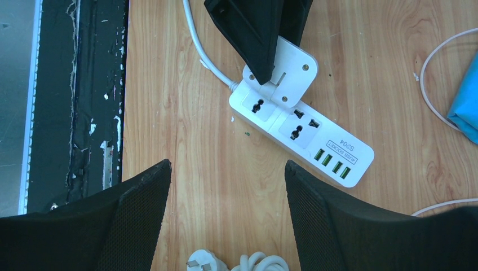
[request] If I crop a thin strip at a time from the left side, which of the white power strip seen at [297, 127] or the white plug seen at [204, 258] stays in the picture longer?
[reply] the white power strip
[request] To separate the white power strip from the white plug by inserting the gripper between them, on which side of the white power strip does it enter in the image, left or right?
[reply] left
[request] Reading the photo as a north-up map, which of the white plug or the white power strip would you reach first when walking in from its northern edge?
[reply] the white power strip
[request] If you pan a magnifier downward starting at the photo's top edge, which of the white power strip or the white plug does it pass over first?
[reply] the white power strip
